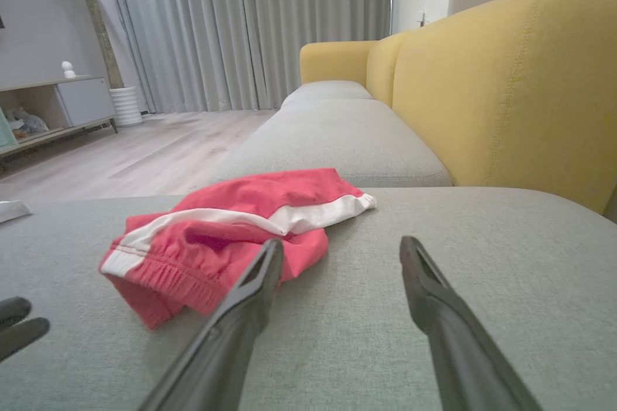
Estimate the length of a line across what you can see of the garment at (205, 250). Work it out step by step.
Actual size: about 26.9 cm
Edge pixels: (114, 286), (359, 190)
Size in pixels = sqrt((359 - 114)^2 + (286 - 190)^2) = 263 px
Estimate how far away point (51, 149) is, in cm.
221.9
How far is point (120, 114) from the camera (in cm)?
274.8
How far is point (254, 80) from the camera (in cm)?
333.0
